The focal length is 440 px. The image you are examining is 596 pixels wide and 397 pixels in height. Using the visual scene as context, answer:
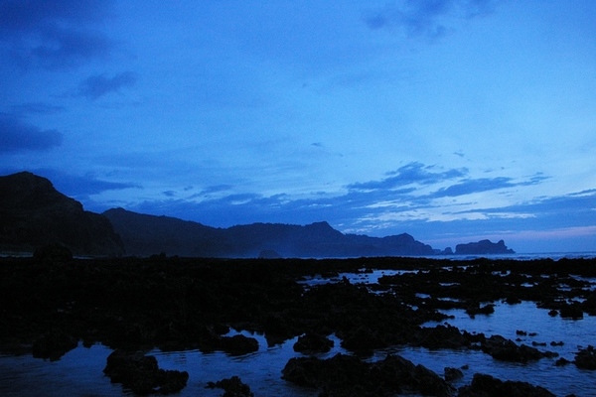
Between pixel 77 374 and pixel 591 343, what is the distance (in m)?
13.4

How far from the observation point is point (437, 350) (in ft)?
37.5

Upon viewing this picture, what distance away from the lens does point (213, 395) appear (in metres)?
7.79

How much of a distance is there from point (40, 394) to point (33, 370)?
183cm

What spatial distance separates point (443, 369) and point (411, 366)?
4.50ft

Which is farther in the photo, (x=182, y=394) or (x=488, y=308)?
(x=488, y=308)

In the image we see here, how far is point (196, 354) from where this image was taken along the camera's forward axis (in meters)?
10.9

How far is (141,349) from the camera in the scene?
1133 centimetres

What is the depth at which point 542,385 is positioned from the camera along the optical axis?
8.63 meters

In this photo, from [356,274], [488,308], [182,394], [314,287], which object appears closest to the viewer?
[182,394]

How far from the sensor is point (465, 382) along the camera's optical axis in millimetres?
8680

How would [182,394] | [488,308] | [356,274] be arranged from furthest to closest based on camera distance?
[356,274] → [488,308] → [182,394]

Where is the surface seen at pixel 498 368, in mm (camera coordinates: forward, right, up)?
(9789, 4459, -3795)

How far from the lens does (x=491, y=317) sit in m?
17.7

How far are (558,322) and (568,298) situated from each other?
8858 mm

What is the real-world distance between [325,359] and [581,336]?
8.82 metres

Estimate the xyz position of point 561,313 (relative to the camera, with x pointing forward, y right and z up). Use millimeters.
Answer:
(17531, 10522, -4577)

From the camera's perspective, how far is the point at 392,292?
2666cm

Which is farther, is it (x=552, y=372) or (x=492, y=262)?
(x=492, y=262)

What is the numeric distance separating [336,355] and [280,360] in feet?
4.77

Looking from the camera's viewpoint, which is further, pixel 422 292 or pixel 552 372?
pixel 422 292

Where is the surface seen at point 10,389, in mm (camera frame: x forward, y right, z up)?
(7766, -5082, -3379)

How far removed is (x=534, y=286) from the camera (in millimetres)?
28922
